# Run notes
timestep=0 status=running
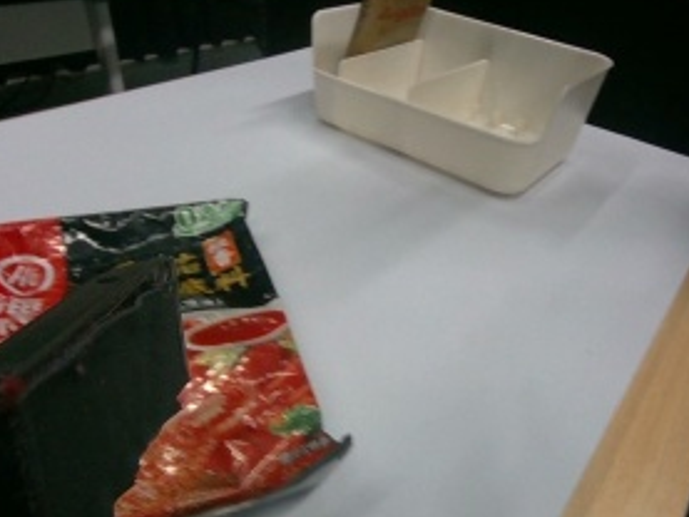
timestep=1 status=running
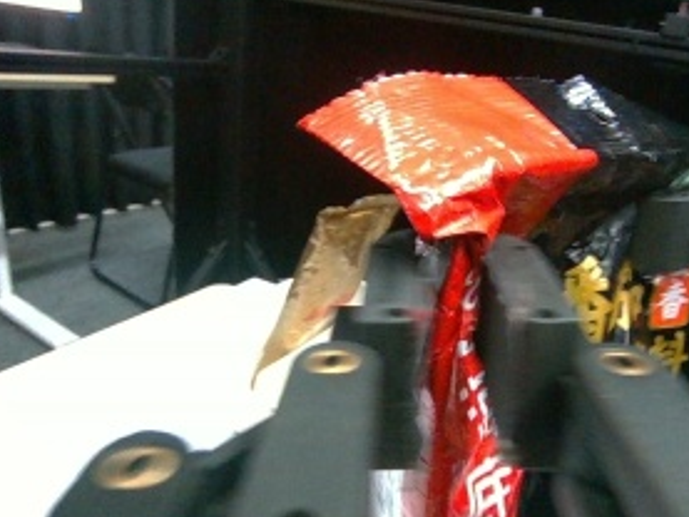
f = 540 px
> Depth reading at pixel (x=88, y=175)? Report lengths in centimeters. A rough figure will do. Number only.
239
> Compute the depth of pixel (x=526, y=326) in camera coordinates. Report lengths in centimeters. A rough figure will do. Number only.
7
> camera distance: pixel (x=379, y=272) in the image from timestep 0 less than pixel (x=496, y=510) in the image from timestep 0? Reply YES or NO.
NO.
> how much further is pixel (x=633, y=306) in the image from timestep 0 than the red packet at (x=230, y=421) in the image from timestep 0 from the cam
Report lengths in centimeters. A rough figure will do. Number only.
11
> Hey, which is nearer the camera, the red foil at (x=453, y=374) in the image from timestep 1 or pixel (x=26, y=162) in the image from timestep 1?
red foil at (x=453, y=374) in the image from timestep 1
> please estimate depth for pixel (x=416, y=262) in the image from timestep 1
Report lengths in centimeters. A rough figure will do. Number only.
10
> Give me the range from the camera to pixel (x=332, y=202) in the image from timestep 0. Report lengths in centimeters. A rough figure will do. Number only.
40
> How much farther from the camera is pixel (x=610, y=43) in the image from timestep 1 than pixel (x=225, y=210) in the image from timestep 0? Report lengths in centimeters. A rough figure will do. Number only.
59
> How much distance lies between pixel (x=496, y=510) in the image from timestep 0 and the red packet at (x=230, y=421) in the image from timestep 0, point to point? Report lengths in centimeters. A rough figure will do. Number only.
11
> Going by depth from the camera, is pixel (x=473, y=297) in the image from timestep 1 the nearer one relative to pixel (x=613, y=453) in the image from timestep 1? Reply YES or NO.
NO.
